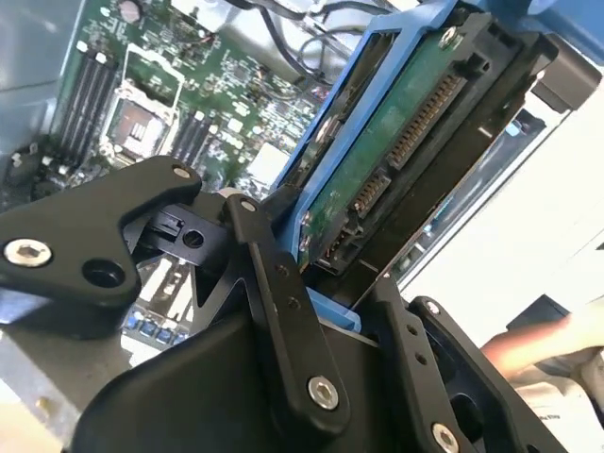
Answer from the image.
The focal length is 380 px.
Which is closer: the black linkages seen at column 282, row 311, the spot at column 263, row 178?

That would be the black linkages seen at column 282, row 311.

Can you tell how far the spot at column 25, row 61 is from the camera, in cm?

Its depth is about 35.2 cm.

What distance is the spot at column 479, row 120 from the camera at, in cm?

About 10.0 cm.

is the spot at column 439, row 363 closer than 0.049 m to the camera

No

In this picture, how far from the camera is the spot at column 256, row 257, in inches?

Roughly 3.6 in.

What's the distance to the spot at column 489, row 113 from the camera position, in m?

It's about 0.098 m away.

